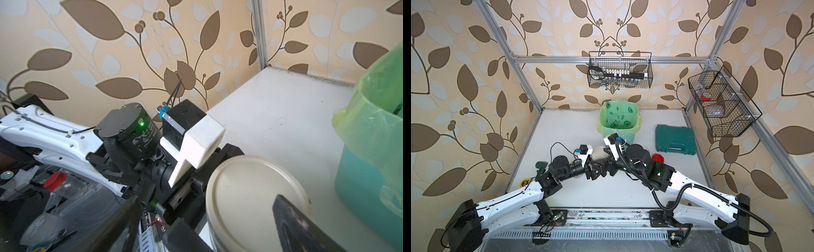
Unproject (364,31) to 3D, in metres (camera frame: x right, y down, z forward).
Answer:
(0.481, -0.258, 0.423)

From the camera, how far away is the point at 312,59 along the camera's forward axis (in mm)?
593

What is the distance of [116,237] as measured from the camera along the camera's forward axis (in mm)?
78

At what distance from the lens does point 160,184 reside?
180 mm

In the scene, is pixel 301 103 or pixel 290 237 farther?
pixel 301 103

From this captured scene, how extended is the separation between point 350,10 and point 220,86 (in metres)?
0.506

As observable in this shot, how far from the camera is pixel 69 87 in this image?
0.488 metres

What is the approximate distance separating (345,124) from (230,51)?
2.045 feet

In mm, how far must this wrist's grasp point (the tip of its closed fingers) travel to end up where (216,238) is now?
25

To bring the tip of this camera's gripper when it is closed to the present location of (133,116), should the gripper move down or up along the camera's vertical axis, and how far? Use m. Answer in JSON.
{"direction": "up", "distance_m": 0.059}

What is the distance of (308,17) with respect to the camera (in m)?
0.522

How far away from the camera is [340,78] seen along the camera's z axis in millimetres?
542

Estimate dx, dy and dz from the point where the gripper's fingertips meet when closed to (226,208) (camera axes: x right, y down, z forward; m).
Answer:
(0.015, 0.008, 0.010)

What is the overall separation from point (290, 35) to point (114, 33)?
698 millimetres

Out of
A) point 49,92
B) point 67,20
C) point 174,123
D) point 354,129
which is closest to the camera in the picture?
point 174,123

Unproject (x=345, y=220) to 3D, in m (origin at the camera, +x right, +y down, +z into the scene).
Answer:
(0.282, 0.183, 0.284)

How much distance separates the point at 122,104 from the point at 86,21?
0.886 ft

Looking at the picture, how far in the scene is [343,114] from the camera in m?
0.183

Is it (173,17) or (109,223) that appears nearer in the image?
(109,223)

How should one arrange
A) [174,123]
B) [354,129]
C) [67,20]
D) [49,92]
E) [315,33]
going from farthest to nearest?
[315,33]
[49,92]
[67,20]
[354,129]
[174,123]

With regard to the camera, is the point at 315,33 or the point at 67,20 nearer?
the point at 67,20

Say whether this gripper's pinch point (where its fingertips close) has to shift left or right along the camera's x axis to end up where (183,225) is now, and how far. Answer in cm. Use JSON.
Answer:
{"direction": "left", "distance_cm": 1.9}

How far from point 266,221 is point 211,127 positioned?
7.4 cm

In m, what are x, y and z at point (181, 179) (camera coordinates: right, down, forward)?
(-0.026, 0.059, 0.159)

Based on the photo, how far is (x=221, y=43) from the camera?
0.665 metres

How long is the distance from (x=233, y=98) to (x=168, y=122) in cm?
62.1

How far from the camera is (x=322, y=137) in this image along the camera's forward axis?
407 millimetres
